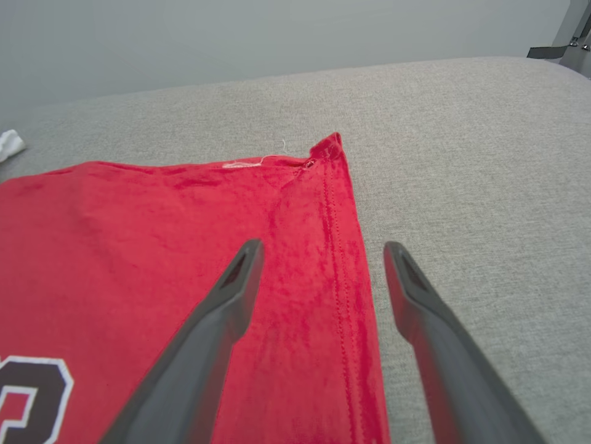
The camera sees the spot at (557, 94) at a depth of 254 mm.
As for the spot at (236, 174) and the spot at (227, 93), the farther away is the spot at (227, 93).
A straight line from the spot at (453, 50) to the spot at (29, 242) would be 553 mm long.
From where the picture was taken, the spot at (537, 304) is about 136 mm away.
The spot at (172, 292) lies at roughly 157 mm from the camera.
